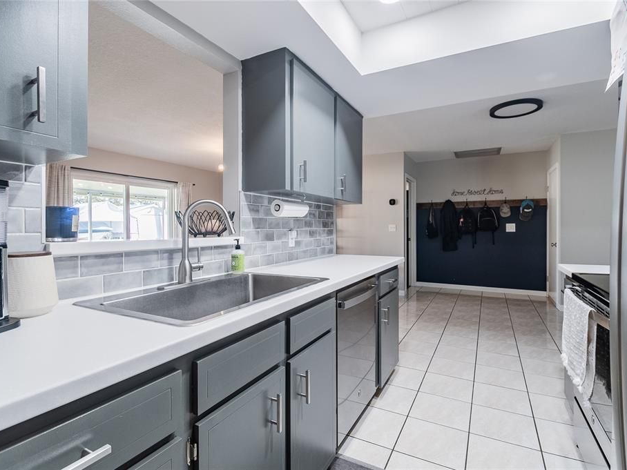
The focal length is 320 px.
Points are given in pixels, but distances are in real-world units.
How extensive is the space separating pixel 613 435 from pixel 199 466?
35.1 inches

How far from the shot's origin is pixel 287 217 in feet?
7.19

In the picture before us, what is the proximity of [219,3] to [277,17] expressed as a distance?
28 centimetres

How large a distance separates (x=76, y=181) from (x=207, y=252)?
16.9 feet

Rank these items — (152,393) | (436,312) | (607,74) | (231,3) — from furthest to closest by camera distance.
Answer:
(436,312)
(607,74)
(231,3)
(152,393)

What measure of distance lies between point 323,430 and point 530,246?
5.80 metres

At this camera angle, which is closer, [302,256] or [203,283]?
[203,283]

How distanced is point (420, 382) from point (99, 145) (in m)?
5.87

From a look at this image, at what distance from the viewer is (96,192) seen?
225 inches

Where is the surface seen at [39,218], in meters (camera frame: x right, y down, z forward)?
(-0.94, -0.06, 1.11)

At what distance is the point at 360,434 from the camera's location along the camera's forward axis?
186 cm

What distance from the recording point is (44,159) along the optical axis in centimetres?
100

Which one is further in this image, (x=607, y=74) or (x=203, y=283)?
(x=607, y=74)

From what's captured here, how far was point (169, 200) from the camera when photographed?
6.96m

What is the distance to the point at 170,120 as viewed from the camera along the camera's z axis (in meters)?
4.19

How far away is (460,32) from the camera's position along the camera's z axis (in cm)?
198

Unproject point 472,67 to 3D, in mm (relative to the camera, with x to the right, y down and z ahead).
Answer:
(1031, -1087, 2109)

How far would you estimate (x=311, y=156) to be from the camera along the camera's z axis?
215 centimetres

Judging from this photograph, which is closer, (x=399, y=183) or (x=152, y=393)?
(x=152, y=393)

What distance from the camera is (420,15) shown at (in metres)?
2.09

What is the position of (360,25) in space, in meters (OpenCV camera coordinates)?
(0.32, -1.42, 2.21)

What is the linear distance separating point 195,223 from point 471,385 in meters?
2.46

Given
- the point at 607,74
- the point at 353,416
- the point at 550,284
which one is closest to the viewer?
the point at 353,416
